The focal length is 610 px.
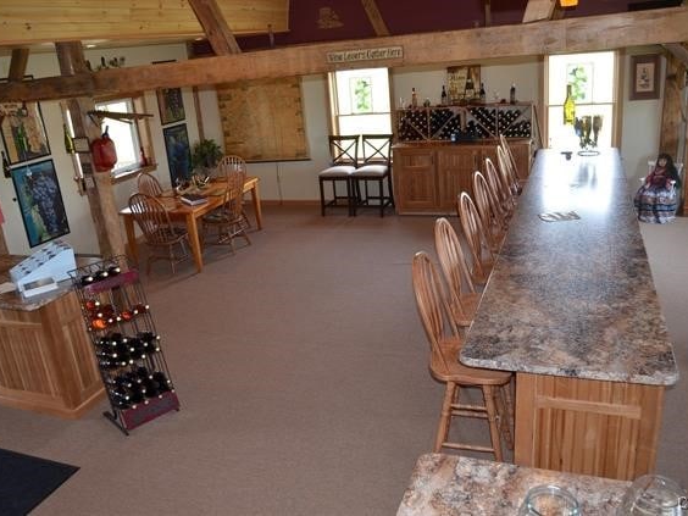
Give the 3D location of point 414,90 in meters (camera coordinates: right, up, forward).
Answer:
(0.90, 2.14, 7.89)

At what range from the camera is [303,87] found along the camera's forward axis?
8.41 m

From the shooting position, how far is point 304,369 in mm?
4293

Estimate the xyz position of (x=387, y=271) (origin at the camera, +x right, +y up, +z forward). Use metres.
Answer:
(0.42, -0.13, 6.01)

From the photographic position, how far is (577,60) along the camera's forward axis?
7279 mm

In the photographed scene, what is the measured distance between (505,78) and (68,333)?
19.3 feet

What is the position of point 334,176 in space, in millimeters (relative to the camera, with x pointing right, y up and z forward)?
(-118, 1050, 7878)

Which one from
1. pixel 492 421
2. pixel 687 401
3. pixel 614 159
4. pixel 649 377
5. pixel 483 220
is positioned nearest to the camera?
pixel 649 377

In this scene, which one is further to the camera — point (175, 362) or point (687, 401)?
point (175, 362)

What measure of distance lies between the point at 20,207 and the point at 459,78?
17.1ft

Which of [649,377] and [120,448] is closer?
[649,377]

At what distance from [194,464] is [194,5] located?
2.86m

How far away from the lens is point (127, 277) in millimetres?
3661

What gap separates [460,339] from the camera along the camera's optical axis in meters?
3.16

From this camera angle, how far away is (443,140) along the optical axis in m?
7.81

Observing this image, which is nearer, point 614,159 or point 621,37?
point 621,37

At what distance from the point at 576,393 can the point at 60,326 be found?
3.02 metres

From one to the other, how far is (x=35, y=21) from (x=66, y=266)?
5.46 ft

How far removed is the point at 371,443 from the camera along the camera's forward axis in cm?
342

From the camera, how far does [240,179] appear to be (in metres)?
7.01

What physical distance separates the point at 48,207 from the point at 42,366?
114 inches

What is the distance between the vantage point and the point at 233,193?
700 cm

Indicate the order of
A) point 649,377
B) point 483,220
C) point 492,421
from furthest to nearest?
point 483,220, point 492,421, point 649,377
